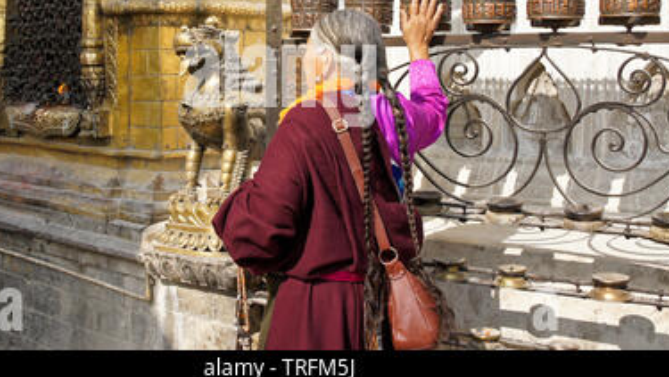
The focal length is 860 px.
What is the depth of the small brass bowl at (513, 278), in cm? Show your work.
Opposite edges: (495, 277), (528, 277)
Actual size ~ 15.7 cm
Apparent size = 528 - 495 = 33 px
Depth = focal length * actual size / apparent size = 860 * 15.7 / 33 = 409.2 cm
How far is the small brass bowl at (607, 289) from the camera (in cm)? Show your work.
Opposite edges: (589, 293), (629, 293)
Actual size ~ 18.1 cm
Apparent size = 629 - 589 = 40 px
Depth = focal length * actual size / apparent size = 860 * 18.1 / 40 = 389.2 cm
